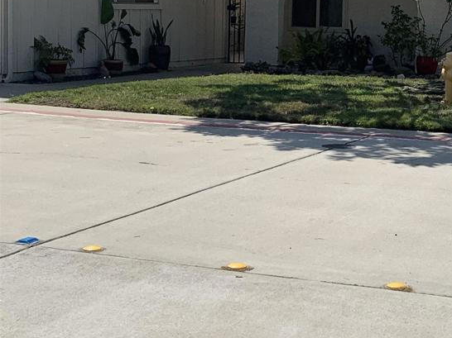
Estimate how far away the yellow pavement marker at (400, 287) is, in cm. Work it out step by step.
Edge pixels: (385, 285), (411, 287)
True size across the view ≈ 14.4 cm
Size in the image = √((411 - 385)² + (287 - 285)²) = 26 px
Focal length ≈ 980 px
Depth = focal length · true size / size in the image = 980 · 14.4 / 26 = 542.8 cm
